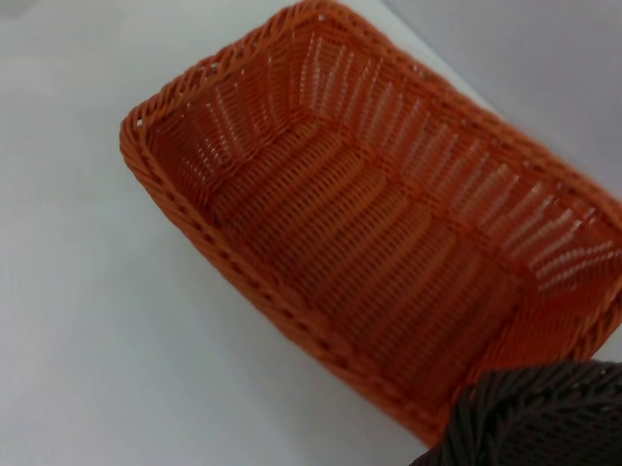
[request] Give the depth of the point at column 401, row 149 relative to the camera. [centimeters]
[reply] Approx. 45.8 centimeters.
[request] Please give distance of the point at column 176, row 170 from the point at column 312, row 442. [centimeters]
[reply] Approx. 20.2 centimeters.
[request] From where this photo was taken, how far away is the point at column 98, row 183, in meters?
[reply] Approx. 0.440 meters.
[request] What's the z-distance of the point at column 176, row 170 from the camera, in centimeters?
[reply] Approx. 40.8 centimeters.
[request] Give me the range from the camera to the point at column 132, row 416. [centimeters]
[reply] Approx. 36.4 centimeters.
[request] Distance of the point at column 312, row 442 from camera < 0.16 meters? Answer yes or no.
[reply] No.
